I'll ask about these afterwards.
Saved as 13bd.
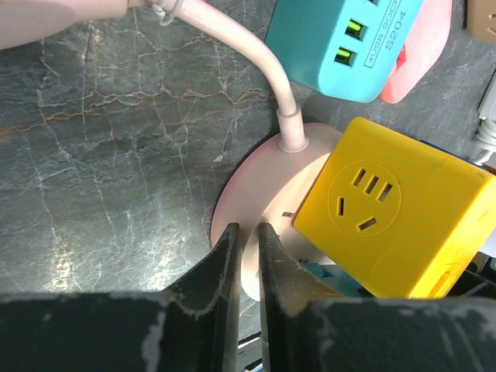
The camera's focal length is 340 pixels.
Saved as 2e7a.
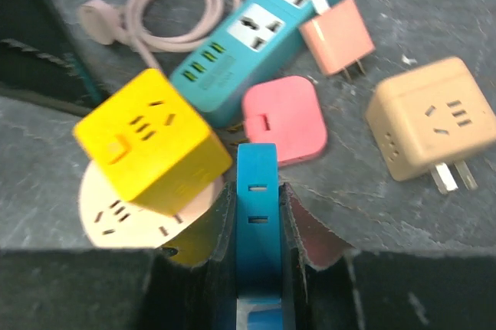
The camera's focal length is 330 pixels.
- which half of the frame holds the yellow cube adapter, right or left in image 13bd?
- Right.
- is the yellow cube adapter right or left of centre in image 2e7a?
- Left.
